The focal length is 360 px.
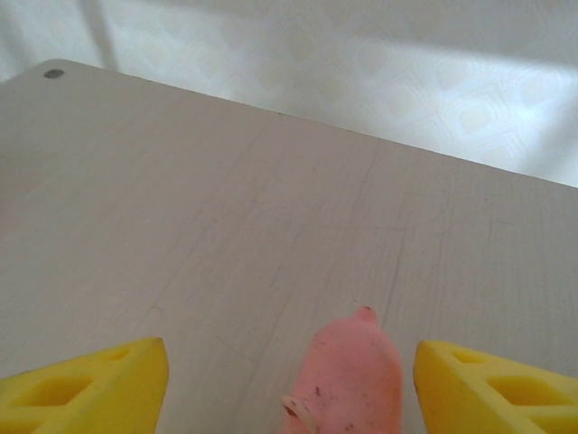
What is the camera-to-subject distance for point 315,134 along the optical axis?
0.198m

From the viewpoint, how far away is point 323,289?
0.440 feet

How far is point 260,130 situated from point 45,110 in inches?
5.09

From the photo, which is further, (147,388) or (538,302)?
(538,302)

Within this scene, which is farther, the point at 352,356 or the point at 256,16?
the point at 256,16

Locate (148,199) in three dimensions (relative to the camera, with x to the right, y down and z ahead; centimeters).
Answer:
(-6.4, -0.9, 16.3)

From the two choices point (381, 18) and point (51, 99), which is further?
point (381, 18)

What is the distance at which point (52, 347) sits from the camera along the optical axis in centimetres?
11.7

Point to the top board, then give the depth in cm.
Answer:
[227,200], 16.3 cm

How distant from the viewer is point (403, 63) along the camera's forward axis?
0.946 feet

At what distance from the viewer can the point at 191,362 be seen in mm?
115

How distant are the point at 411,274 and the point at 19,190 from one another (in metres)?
0.180

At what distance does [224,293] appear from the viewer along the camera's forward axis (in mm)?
132

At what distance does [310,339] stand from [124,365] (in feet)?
0.211

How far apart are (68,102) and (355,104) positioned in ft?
0.752

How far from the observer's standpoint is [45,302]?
12.8 centimetres

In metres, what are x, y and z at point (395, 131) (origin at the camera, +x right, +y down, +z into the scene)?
(0.100, -0.083, 0.335)

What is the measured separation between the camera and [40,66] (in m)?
0.243
